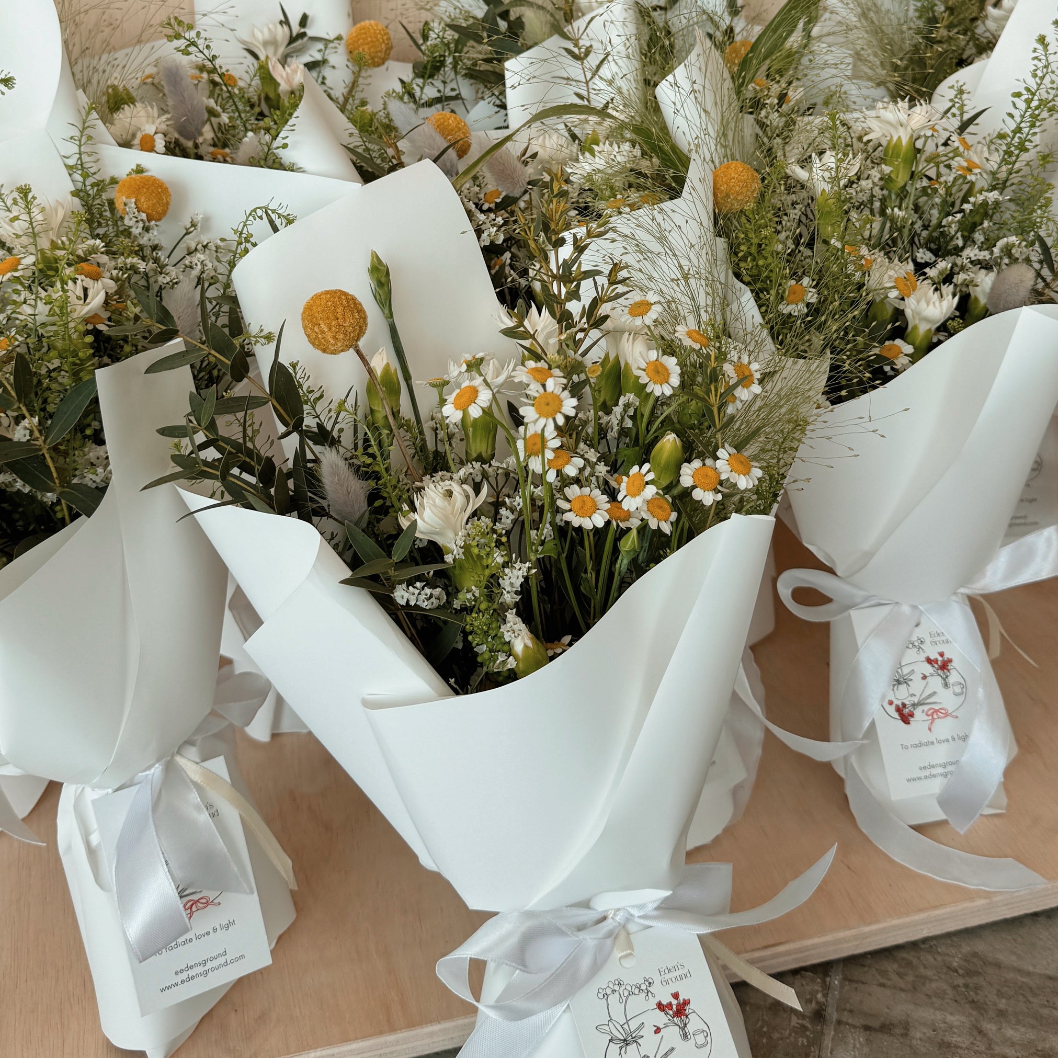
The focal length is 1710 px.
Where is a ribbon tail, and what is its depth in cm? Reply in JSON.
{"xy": [930, 851], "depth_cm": 69.5}
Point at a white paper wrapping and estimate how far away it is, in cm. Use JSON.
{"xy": [520, 765], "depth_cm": 53.0}
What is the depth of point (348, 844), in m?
0.72
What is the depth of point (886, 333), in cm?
66.4
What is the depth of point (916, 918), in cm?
68.0
